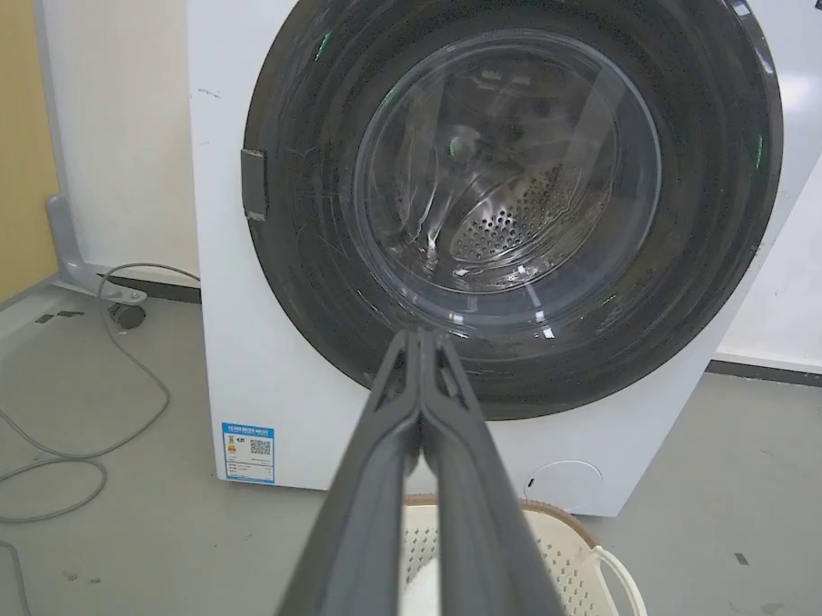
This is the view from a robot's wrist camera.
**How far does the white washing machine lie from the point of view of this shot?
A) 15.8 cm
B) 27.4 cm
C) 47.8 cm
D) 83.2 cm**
C

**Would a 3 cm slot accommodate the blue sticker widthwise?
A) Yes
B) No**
B

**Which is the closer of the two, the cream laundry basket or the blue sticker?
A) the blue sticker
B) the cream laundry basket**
B

